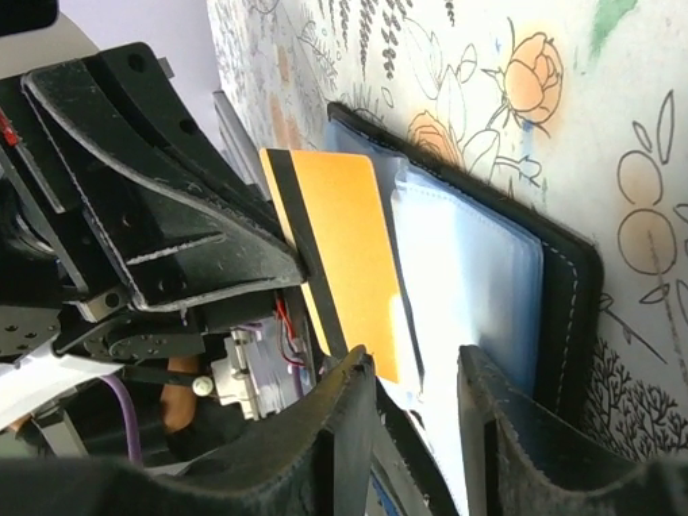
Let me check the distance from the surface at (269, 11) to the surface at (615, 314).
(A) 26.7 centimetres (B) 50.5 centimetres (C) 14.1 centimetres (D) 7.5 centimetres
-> (A)
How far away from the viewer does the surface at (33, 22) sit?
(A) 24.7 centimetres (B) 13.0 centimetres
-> (A)
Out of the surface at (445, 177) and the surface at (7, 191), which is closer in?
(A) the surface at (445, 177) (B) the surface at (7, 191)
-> (A)
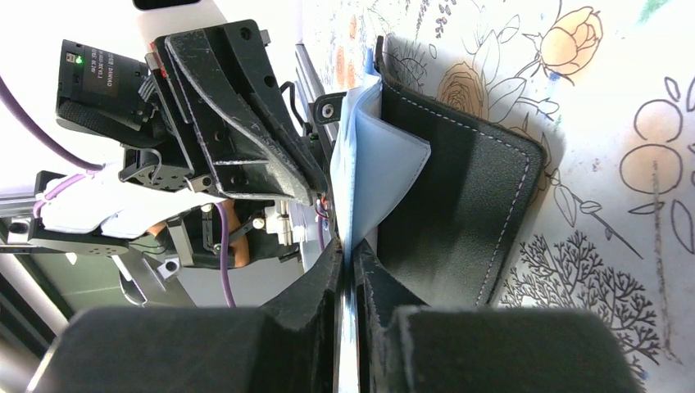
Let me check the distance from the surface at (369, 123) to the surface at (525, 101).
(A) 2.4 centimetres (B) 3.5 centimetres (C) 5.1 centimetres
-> (C)
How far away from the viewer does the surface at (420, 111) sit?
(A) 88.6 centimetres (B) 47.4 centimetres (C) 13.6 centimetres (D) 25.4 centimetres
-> (C)
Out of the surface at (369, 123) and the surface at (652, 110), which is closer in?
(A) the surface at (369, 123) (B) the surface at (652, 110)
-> (B)
